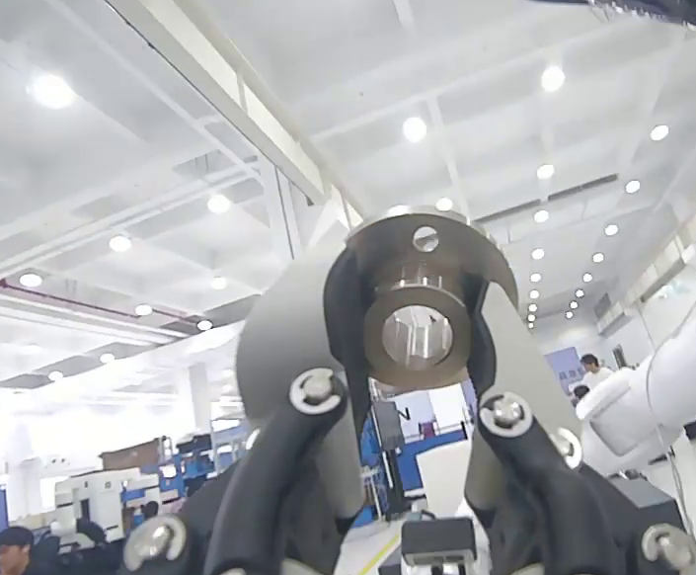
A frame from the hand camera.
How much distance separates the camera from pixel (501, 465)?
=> 0.08 metres
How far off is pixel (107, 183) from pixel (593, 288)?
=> 7.35 metres
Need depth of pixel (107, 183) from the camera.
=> 5.55 metres
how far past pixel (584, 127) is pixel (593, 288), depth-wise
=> 1.57 metres
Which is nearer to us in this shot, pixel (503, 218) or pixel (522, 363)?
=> pixel (522, 363)
